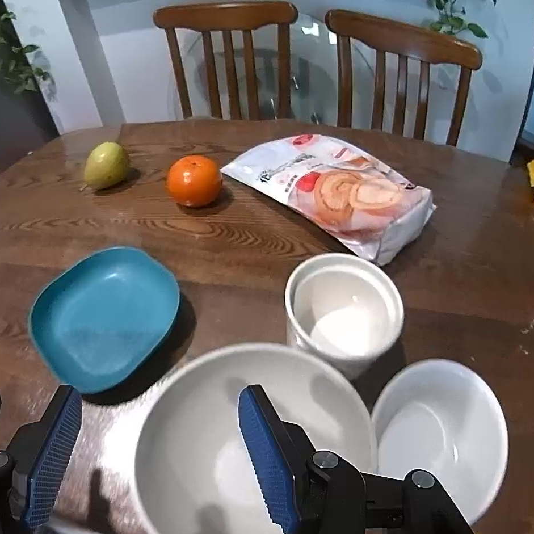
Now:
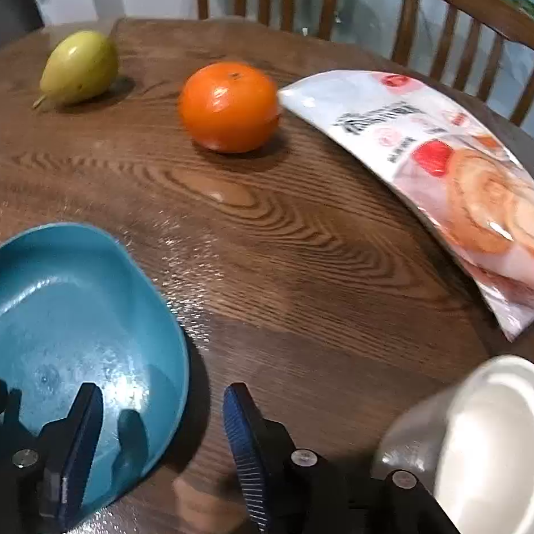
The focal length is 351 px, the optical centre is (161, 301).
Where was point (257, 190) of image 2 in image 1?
[213, 224]
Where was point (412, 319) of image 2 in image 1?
hidden
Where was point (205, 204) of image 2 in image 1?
[186, 234]
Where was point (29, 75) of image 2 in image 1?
[69, 170]
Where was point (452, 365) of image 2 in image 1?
hidden
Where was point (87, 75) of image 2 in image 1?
[112, 170]
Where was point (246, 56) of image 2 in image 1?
[208, 145]
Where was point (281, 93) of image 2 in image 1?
[226, 167]
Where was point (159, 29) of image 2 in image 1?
[151, 131]
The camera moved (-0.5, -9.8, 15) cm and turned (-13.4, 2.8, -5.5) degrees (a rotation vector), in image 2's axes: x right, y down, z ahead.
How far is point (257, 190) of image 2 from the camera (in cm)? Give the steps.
Match in image 1: (213, 224)
Lens distortion: too large to triangulate
Depth by eye: about 19.1 cm
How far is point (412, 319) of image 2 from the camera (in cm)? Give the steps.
Match in image 1: hidden, so can't triangulate
Depth by eye: about 15.0 cm
